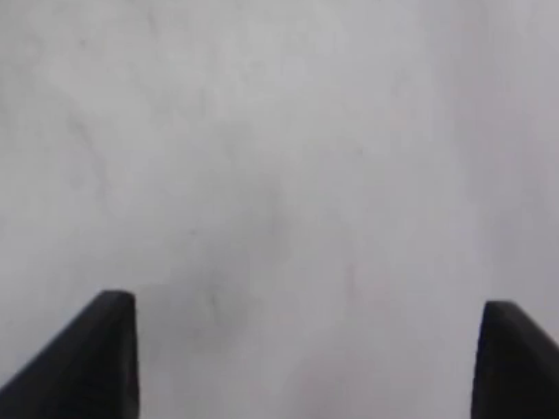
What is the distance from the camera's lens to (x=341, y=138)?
210 millimetres

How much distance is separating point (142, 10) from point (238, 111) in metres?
0.042

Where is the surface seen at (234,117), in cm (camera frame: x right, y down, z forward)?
(-1.4, -2.8, 20.2)

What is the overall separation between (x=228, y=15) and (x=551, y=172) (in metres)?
0.122

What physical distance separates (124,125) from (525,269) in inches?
5.20

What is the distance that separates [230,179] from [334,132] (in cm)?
3.8

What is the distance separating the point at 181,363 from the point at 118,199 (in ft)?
0.151

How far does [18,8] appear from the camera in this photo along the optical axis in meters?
0.192

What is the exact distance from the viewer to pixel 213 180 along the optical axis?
195 millimetres

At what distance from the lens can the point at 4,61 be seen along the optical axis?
0.187 m

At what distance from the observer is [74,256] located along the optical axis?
0.585 ft

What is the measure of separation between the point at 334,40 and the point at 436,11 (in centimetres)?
4.4

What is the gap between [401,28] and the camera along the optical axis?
0.230 m

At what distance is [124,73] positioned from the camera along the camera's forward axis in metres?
0.196

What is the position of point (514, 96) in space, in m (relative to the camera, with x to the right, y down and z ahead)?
(0.083, -0.040, 0.236)

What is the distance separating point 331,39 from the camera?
22.0 cm

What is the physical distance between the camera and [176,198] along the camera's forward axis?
0.190 m

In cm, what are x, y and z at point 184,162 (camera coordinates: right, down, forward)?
(-2.7, -1.3, 19.3)
